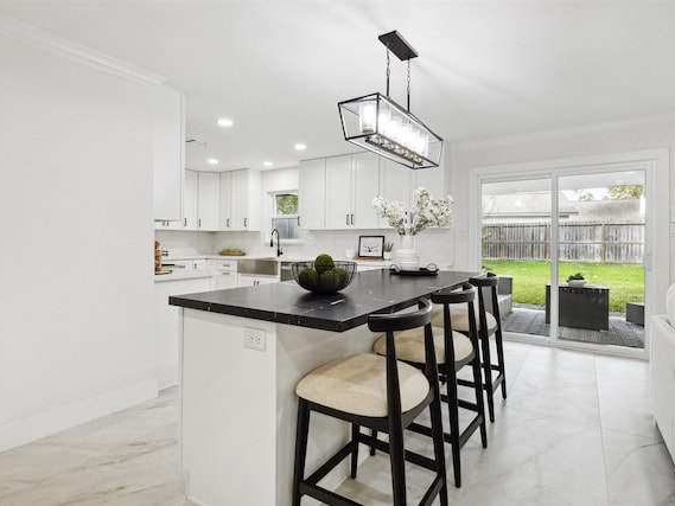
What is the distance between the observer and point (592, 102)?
11.1 ft

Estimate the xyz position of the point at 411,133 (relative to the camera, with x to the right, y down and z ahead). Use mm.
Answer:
(476, -777, 2481)

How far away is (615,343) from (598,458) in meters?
2.57

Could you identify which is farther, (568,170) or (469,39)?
(568,170)

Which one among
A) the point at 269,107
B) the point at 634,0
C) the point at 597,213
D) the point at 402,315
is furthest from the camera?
the point at 597,213

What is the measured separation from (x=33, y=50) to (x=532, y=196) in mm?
4765

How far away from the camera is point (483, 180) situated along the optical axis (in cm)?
480

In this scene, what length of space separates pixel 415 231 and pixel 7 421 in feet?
9.45

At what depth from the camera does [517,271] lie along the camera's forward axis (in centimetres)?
471

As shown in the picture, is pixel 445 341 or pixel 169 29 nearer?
pixel 445 341

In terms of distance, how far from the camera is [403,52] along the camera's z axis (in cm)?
243

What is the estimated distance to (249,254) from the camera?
6.70 m

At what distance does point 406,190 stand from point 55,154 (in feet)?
11.9

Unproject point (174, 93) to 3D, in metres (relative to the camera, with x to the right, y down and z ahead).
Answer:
(-1.32, -1.31, 3.11)

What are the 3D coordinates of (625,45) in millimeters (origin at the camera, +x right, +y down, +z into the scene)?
(1819, -1311, 2422)

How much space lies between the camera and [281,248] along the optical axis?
646 cm

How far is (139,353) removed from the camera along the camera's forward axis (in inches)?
111

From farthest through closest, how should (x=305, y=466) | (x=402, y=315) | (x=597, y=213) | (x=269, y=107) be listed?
(x=597, y=213), (x=269, y=107), (x=305, y=466), (x=402, y=315)

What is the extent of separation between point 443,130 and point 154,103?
2923mm

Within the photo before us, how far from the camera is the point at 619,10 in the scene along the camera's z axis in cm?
206

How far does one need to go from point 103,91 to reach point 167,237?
408 centimetres

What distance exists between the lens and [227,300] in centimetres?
167

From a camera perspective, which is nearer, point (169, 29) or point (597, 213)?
point (169, 29)
